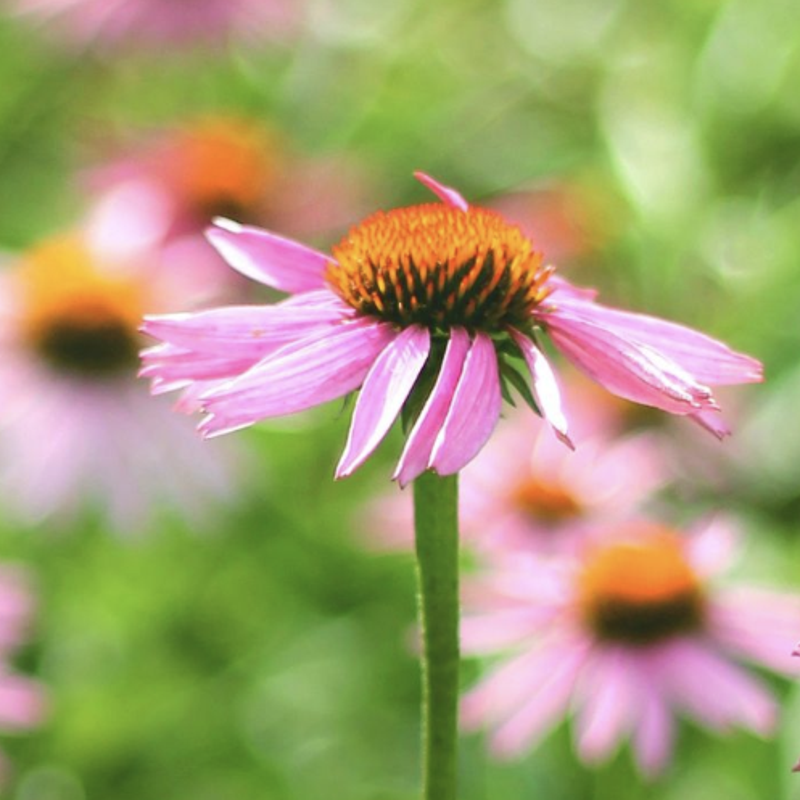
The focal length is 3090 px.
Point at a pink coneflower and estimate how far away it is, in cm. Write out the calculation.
Position in the image: (420, 325)
Edges: (147, 325), (760, 367)
Size in pixels = sqrt((760 - 147)^2 + (367 - 325)^2) = 614 px
Real size: about 9.0 cm
Distance from the camera = focal length * real size / size in pixels = 3090 * 9.0 / 614 = 45.3 cm
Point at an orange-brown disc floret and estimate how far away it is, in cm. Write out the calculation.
Position in the image: (441, 269)
Edges: (334, 259), (548, 279)
Size in pixels = sqrt((548 - 334)^2 + (279 - 259)^2) = 215 px
Real size: about 3.2 cm
Distance from the camera = focal length * real size / size in pixels = 3090 * 3.2 / 215 = 46.0 cm
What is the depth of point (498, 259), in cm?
46.1
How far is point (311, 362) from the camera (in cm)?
44.5
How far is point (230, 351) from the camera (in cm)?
44.7
